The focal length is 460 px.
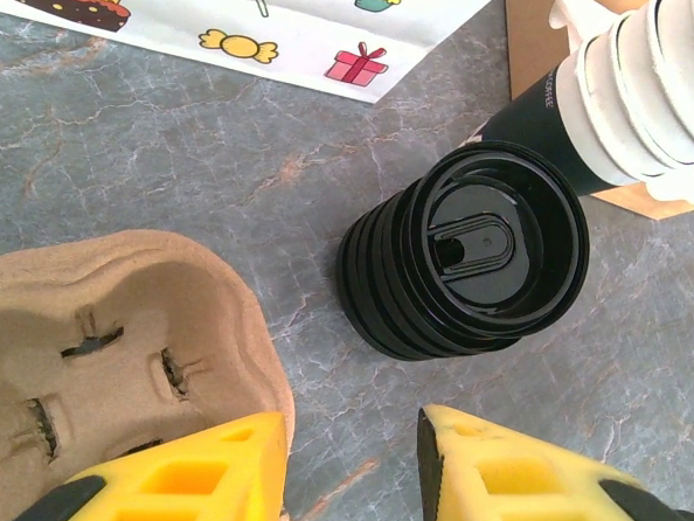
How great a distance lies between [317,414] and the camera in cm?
23.8

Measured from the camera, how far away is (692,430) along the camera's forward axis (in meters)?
0.41

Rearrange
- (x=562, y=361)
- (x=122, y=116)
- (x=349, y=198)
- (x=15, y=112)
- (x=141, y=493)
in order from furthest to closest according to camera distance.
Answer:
(x=562, y=361), (x=349, y=198), (x=122, y=116), (x=15, y=112), (x=141, y=493)

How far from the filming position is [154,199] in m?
0.22

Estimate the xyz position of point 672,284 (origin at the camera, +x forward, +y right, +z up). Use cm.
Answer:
(44.6, 31.8, -2.3)

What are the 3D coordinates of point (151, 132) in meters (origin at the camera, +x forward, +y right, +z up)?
(0.227, -0.097, 0.064)

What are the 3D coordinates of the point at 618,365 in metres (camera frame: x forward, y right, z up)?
(0.375, 0.223, -0.086)

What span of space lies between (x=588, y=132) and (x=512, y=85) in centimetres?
17.1

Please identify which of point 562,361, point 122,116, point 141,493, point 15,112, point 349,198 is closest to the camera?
point 141,493

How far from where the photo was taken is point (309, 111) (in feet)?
0.91

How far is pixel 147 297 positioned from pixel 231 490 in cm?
12.9

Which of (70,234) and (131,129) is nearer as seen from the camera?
(70,234)

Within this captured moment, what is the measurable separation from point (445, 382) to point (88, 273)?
0.695 ft

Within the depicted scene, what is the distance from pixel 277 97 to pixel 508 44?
238mm

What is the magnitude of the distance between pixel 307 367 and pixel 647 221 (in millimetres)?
389

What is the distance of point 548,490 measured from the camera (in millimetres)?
65

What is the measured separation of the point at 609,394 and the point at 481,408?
13.9 centimetres

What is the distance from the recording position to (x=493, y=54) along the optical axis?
382 mm

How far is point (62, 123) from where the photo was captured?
0.681 feet

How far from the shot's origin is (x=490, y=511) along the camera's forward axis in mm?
56

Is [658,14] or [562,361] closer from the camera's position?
[658,14]

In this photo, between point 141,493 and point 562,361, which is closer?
point 141,493

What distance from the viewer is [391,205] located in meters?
0.22
